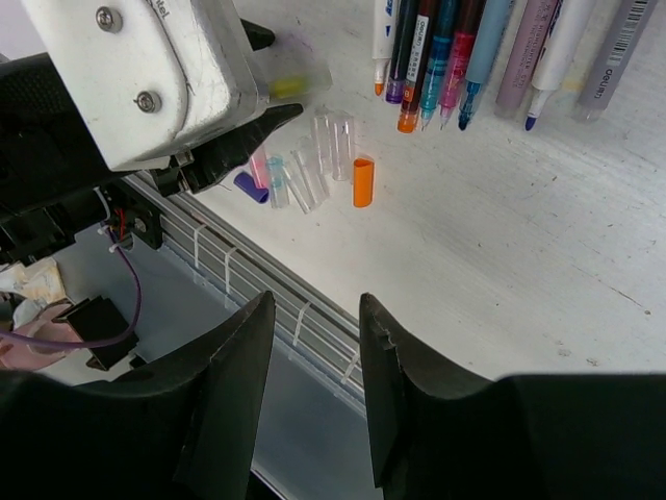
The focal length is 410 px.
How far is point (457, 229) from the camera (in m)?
0.25
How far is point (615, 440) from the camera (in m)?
0.03
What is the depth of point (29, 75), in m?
0.15
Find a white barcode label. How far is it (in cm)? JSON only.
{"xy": [632, 21], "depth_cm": 15.5}
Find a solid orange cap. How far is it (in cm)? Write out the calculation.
Pixel: (364, 166)
Opposite edges: (364, 158), (364, 206)
Span in the image = 206 - 158 = 48 px
True span ≈ 3.1 cm
Distance = focal length * true span / span in the image = 410 * 3.1 / 48 = 26.5 cm
